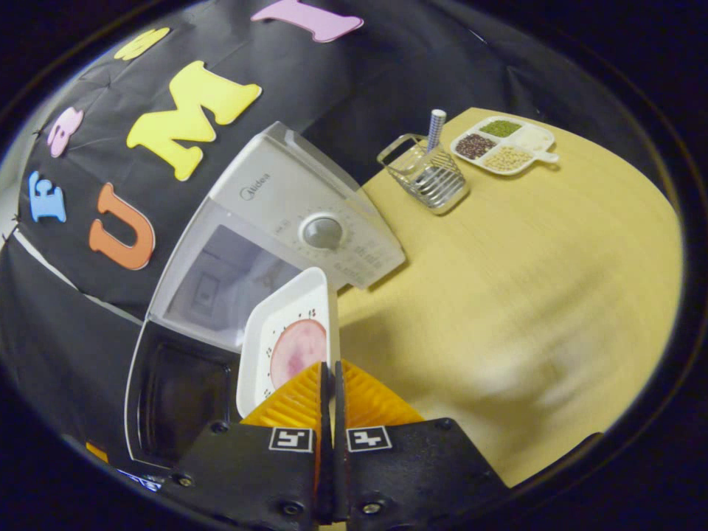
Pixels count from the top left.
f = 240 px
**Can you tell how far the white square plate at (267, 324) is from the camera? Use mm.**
Maybe 262 millimetres.

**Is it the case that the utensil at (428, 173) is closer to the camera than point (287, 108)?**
yes

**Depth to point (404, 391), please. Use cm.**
The camera is 22.0 centimetres from point (404, 391).

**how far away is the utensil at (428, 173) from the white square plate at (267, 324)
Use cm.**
Roughly 33.2 centimetres.

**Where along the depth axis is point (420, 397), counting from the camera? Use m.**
That's 0.204 metres.

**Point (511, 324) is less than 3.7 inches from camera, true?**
no

